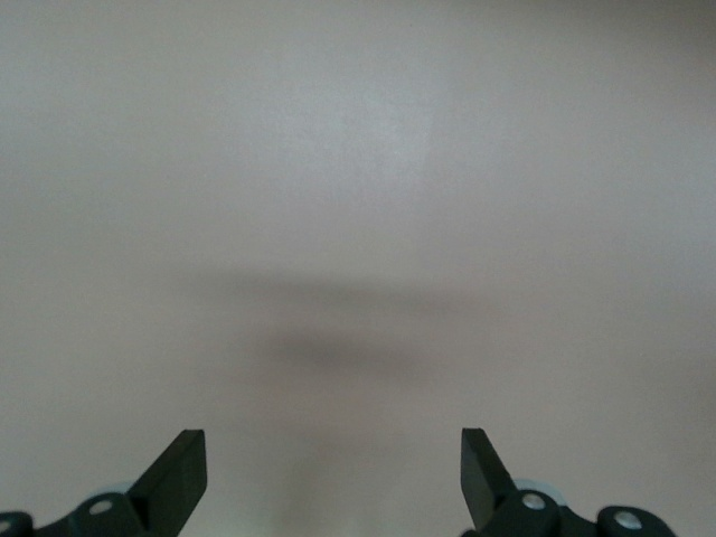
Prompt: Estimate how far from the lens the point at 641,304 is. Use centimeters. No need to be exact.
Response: About 57 cm.

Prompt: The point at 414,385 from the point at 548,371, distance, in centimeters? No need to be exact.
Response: About 18 cm.

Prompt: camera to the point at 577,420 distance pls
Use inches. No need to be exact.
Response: About 24 in.

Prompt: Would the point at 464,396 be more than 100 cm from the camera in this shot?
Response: No.

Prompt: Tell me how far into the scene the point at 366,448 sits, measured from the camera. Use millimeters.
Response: About 607 mm.

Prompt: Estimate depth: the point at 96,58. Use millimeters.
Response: About 507 mm.

